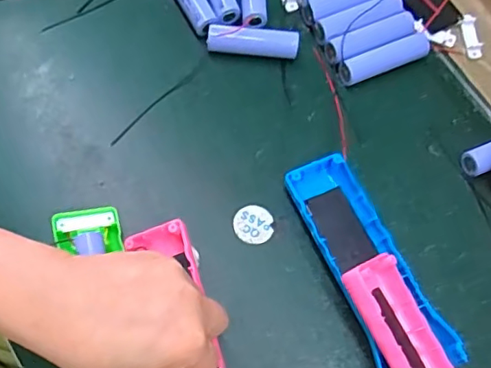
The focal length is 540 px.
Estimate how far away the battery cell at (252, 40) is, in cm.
38.9
